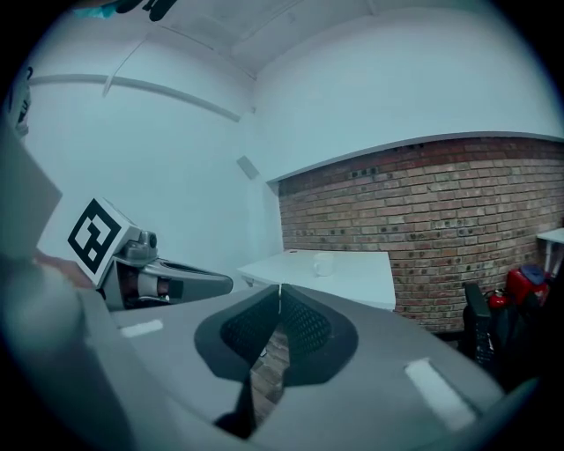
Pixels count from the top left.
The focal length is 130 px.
farther item, the spot at 314,271 vs the spot at 183,203: the spot at 183,203
farther item, the spot at 280,203 vs the spot at 276,279: the spot at 280,203
farther item, the spot at 189,225 vs the spot at 263,188: the spot at 263,188
the spot at 391,246 distance from viewpoint: 733mm
